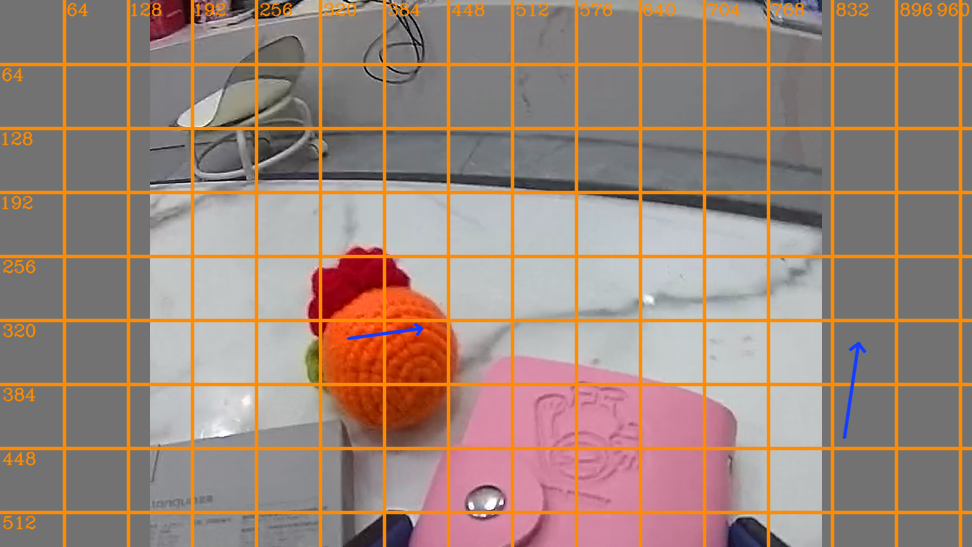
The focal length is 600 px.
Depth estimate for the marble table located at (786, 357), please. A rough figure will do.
~202 millimetres.
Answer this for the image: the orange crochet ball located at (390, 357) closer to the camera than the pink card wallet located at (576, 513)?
No.
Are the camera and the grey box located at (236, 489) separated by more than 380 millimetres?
No.
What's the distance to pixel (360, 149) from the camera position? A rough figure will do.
~1374 millimetres.
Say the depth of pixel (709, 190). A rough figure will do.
~1121 millimetres.
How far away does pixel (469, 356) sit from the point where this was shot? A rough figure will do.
~215 millimetres.
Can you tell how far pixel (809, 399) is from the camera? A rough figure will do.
~185 millimetres.
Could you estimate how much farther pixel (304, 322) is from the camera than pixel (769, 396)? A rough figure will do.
~51 millimetres.
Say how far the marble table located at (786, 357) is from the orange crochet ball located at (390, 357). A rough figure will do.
~141 millimetres.
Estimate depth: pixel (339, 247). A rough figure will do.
~280 millimetres.
